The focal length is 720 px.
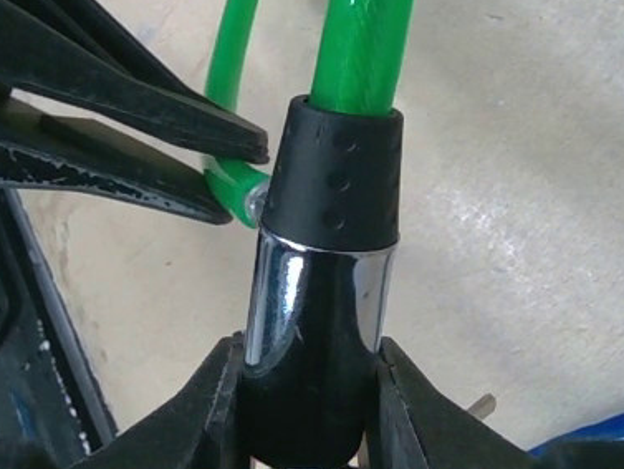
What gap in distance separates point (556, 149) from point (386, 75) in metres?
0.142

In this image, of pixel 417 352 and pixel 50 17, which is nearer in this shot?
pixel 50 17

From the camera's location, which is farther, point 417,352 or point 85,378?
point 85,378

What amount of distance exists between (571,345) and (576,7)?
0.346 feet

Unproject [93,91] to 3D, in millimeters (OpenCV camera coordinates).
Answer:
(-50, -33, 164)

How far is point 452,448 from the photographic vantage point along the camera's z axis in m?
0.084

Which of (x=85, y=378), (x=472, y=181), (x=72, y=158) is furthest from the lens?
(x=85, y=378)

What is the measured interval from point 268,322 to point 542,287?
14.6 centimetres

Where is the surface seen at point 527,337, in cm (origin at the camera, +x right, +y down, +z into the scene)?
(7.1, 3.4, 23.7)

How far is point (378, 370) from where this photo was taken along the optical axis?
0.389ft

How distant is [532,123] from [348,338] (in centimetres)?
14.8

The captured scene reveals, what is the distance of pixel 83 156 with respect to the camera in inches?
6.67

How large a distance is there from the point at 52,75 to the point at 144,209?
0.794 feet

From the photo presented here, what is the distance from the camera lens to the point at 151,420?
0.096 metres

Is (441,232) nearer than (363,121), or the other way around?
(363,121)

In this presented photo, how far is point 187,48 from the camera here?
36.3cm

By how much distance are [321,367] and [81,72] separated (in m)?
0.094

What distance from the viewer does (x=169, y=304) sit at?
38.3 centimetres

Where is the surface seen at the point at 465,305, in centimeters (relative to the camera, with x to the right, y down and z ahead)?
(5.4, 2.5, 25.3)

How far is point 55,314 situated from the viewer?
484 mm

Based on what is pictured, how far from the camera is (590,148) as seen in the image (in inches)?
8.58

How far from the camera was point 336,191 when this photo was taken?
102 millimetres

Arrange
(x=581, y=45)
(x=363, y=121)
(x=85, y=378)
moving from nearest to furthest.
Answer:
(x=363, y=121) < (x=581, y=45) < (x=85, y=378)
